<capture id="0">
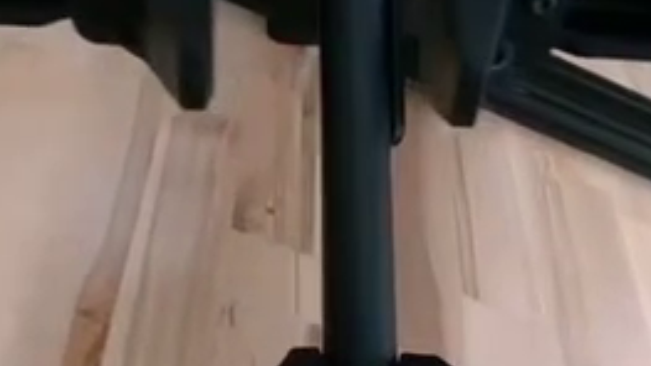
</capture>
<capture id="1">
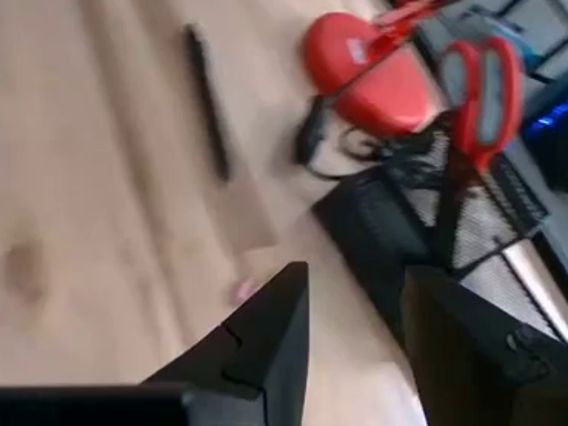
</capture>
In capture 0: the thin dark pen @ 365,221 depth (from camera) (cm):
10.9
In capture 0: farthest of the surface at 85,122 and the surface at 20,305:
surface at 85,122
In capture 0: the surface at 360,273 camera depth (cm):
10.5
